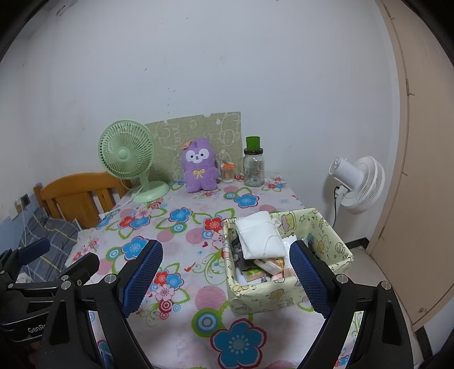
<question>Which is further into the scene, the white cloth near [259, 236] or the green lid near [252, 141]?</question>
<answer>Of the two, the white cloth near [259, 236] and the green lid near [252, 141], the farther is the green lid.</answer>
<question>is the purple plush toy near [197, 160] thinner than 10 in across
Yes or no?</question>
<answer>Yes.</answer>
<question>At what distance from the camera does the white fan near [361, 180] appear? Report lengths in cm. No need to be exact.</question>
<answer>Along the camera's viewing axis, the white fan near [361, 180] is 60 cm out.</answer>
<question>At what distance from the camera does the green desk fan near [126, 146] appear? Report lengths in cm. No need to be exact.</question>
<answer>The z-distance from the camera to the green desk fan near [126, 146] is 49 cm.</answer>
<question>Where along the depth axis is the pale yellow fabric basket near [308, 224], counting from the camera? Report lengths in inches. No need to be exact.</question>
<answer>Along the camera's viewing axis, the pale yellow fabric basket near [308, 224] is 13 in out.</answer>
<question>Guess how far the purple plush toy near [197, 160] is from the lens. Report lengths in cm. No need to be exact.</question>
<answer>The depth of the purple plush toy near [197, 160] is 65 cm.</answer>
